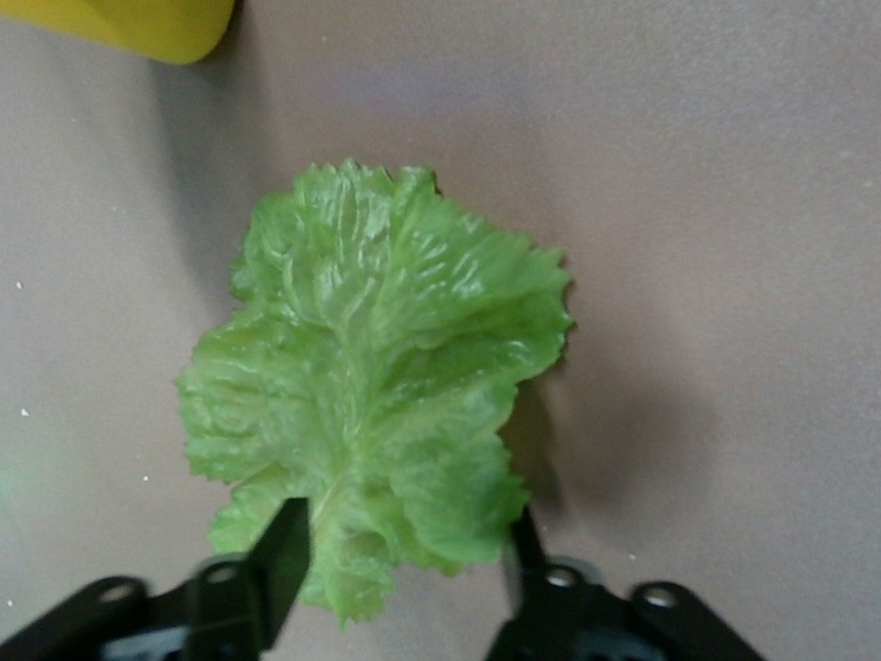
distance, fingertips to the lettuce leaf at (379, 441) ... 0.035 meters
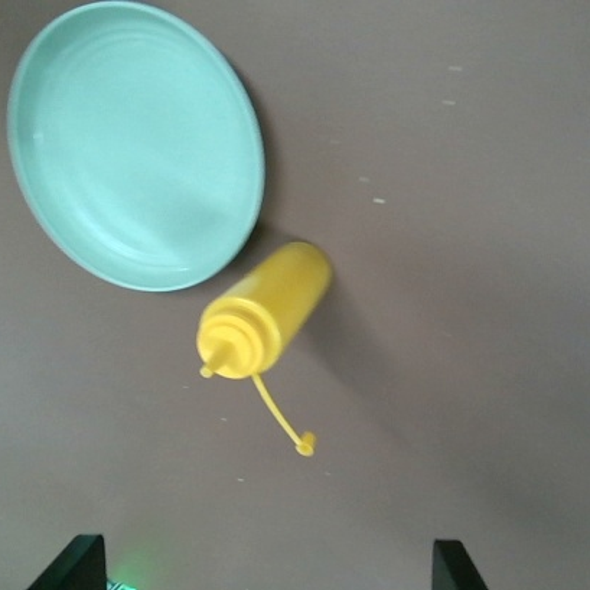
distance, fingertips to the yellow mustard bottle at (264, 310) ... 0.165 meters
